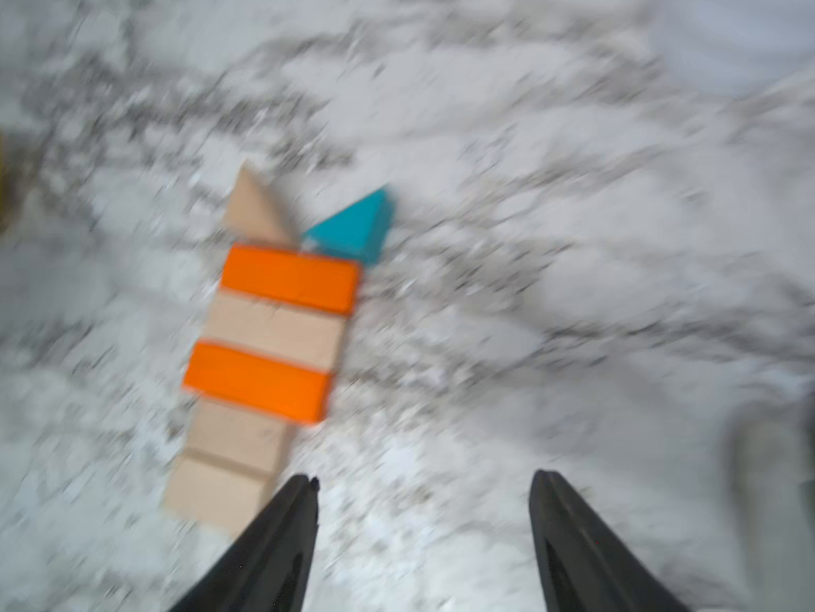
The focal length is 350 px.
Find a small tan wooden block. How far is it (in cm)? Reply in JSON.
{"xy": [276, 330], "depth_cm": 20.9}
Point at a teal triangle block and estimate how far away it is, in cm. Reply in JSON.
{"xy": [349, 236], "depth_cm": 20.0}
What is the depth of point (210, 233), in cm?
24.6
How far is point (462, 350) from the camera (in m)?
0.206
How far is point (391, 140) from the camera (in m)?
0.245
